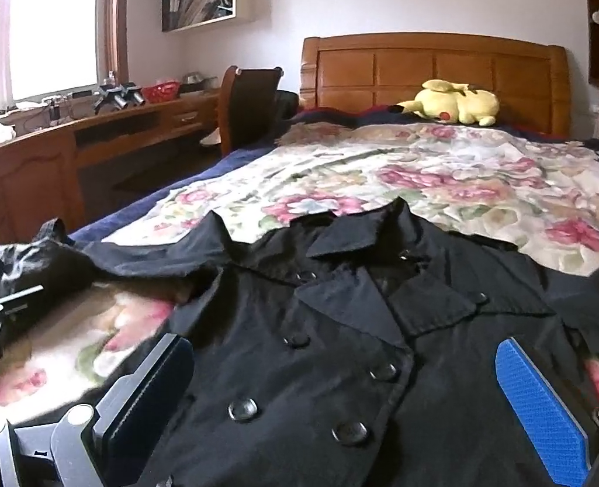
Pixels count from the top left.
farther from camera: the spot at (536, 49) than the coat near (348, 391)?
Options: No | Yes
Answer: Yes
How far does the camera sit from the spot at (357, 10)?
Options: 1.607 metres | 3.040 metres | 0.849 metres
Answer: 1.607 metres
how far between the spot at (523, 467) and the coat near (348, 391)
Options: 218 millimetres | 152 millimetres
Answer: 152 millimetres
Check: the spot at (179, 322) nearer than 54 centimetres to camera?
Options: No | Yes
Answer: Yes
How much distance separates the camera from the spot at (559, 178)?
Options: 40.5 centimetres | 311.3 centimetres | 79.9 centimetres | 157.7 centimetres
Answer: 79.9 centimetres
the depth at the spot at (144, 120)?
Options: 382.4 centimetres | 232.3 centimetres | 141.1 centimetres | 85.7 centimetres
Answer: 141.1 centimetres
